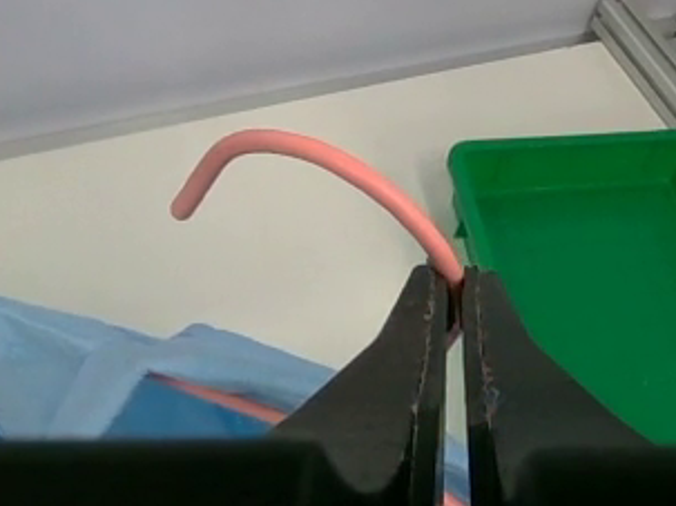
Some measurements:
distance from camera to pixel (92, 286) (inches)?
26.8 inches
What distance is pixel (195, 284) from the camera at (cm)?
68.9 centimetres
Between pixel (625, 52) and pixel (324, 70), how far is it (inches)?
12.3 inches
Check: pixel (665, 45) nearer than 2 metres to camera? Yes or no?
yes
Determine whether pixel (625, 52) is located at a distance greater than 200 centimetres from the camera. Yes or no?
no
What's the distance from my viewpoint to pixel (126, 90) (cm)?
75.3 centimetres
